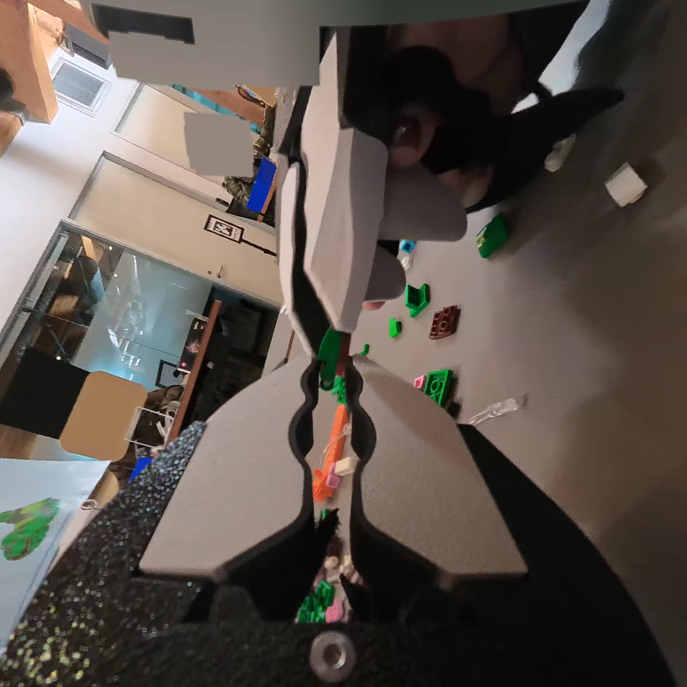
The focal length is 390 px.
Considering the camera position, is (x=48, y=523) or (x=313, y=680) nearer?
(x=313, y=680)

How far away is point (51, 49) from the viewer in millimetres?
4319

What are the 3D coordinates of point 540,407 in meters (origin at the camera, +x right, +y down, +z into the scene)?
(0.070, 0.024, 0.138)

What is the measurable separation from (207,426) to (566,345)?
0.123m

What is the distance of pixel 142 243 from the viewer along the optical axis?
163.25 inches

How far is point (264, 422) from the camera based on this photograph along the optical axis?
0.093 m

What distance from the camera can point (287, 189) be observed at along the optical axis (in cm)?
17.8

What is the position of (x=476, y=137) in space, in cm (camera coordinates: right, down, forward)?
(4.5, -6.9, 14.5)

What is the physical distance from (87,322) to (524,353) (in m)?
4.336

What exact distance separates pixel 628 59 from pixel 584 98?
0.039 m

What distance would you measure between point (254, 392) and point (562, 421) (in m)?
0.100

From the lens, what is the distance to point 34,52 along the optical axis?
3.533m

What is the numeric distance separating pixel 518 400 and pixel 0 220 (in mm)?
4817

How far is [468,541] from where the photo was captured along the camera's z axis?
0.213 ft

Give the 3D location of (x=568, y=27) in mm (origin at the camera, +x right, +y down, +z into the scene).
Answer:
(88, -121, 172)

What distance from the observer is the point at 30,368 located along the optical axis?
1.369 metres

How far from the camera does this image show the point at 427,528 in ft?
0.220

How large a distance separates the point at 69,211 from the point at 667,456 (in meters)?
4.849

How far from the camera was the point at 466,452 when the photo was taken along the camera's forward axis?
8.6 cm
